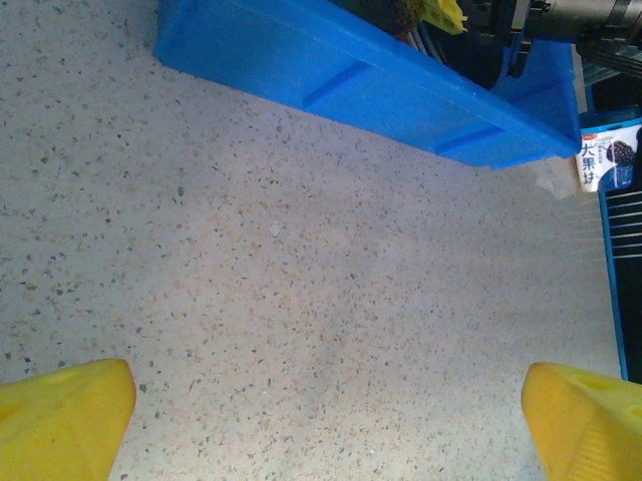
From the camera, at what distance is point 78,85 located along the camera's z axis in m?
0.194

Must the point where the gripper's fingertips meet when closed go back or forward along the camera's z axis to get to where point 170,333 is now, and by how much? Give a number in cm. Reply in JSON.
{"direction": "forward", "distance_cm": 11.2}

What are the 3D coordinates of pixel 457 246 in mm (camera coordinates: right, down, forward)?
(134, 6, 381)

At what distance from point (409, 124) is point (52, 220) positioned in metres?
0.241

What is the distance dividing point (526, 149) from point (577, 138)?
53 millimetres

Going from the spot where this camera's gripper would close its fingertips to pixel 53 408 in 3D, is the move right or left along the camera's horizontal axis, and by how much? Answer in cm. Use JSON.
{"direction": "left", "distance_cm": 4.8}

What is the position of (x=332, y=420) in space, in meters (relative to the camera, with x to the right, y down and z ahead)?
(0.008, 0.122, 0.262)

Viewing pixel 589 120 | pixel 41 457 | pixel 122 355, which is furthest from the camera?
pixel 589 120

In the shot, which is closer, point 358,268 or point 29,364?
point 29,364

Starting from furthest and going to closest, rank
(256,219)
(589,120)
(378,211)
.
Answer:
(589,120)
(378,211)
(256,219)

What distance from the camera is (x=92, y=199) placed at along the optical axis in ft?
0.626

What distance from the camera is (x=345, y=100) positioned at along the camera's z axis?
0.259 meters

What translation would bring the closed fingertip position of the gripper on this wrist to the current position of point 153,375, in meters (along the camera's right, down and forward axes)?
(-0.086, 0.035, 0.104)

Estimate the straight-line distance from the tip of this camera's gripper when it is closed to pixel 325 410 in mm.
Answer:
184

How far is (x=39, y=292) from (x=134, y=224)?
0.052 metres

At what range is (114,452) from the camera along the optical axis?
0.287 feet

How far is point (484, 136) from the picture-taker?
12.06 inches

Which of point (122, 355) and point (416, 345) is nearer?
point (122, 355)

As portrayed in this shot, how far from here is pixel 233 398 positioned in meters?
0.221

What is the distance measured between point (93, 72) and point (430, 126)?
226 mm

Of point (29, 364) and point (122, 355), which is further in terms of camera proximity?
point (122, 355)

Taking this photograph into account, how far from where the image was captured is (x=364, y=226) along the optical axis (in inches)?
12.00

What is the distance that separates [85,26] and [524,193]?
47.7 cm

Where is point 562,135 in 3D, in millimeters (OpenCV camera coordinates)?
(202, -87, 323)

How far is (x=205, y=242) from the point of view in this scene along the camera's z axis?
0.224 meters

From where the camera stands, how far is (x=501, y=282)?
1.390 feet

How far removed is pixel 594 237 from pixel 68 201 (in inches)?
28.17
